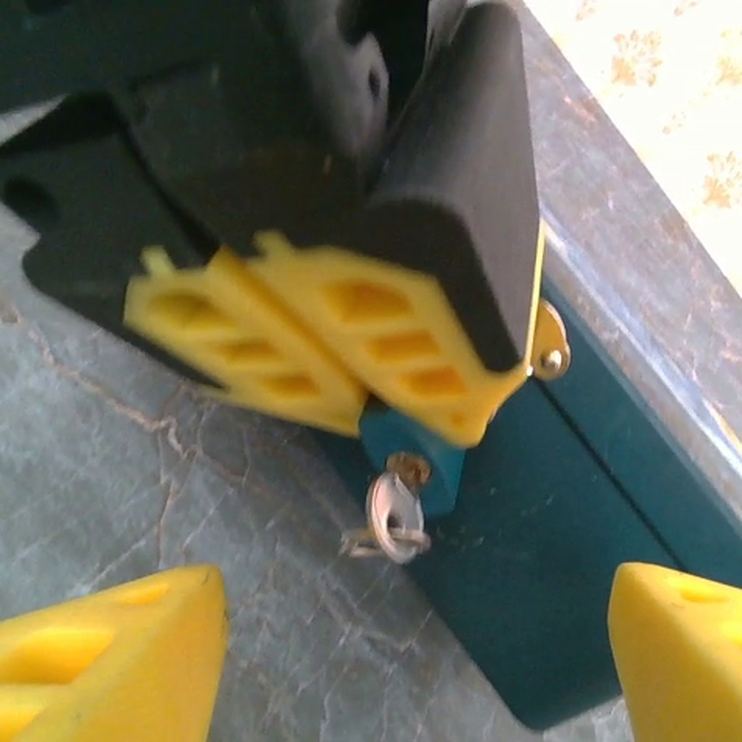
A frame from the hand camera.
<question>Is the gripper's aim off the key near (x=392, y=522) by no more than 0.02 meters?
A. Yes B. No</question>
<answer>A</answer>
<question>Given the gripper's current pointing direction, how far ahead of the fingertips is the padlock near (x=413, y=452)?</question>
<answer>1.9 centimeters</answer>
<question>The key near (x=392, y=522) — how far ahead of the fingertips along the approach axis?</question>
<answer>1.1 centimeters</answer>
